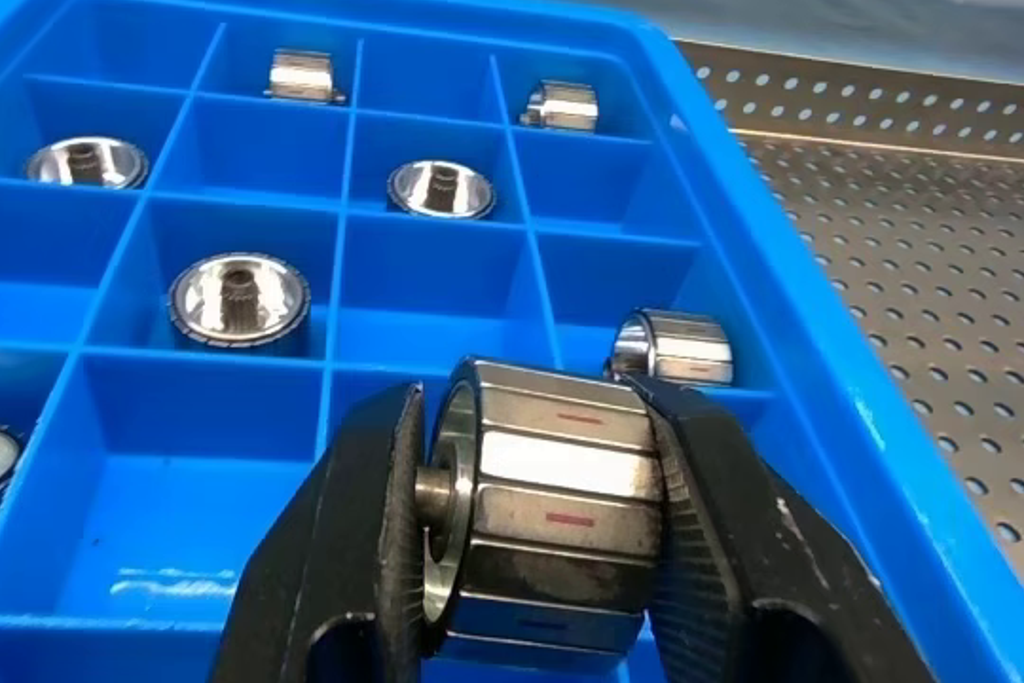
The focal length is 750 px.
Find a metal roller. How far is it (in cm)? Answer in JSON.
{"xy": [537, 494], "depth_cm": 7.7}
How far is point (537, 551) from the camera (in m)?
0.076
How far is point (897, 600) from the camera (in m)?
0.131
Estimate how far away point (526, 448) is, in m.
0.079
